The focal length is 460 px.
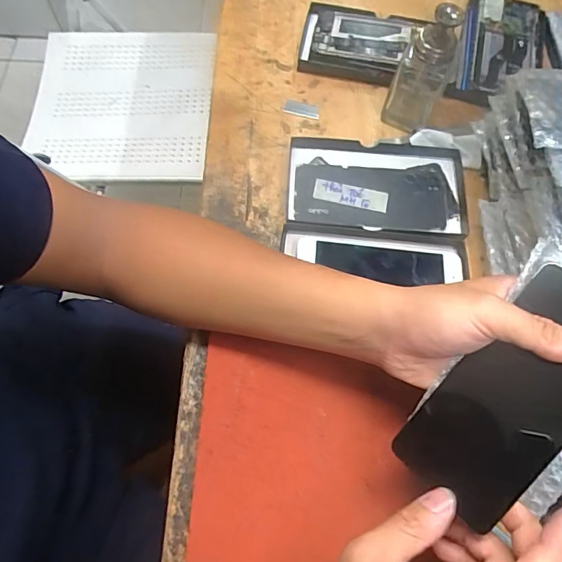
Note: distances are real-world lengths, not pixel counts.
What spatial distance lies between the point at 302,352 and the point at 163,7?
1511 mm

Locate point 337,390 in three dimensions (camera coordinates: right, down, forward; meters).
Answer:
(0.047, 0.092, 0.384)

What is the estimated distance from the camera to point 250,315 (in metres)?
0.349

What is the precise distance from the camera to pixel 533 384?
57.0cm

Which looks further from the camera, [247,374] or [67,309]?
[67,309]

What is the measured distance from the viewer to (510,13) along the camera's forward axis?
0.553 m

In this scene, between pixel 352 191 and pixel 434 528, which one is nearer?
pixel 434 528

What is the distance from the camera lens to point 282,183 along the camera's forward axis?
470 millimetres

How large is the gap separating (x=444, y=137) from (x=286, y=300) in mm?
276

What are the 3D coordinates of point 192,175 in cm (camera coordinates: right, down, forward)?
(-15.2, -18.1, 78.8)

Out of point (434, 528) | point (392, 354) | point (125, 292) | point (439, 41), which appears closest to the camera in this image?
point (434, 528)

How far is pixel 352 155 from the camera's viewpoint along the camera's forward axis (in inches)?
19.01

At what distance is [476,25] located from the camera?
55.1cm

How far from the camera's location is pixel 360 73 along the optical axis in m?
0.526

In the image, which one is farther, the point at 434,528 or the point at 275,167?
the point at 275,167

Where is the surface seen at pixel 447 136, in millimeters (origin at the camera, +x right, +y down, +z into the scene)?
(175, -152, 482)

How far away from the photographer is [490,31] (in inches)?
21.38

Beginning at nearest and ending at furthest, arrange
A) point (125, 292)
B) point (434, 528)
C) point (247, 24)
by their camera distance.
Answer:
point (434, 528) → point (125, 292) → point (247, 24)

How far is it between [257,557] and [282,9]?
594 millimetres

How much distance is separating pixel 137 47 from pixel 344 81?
1.810 feet

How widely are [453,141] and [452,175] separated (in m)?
0.037

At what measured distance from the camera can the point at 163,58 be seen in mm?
885

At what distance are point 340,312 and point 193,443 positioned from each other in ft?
0.524
